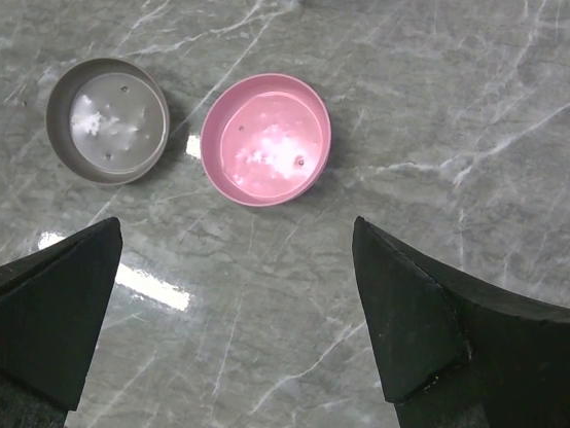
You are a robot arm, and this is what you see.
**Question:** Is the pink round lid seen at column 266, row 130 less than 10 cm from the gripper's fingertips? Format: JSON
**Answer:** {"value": false}

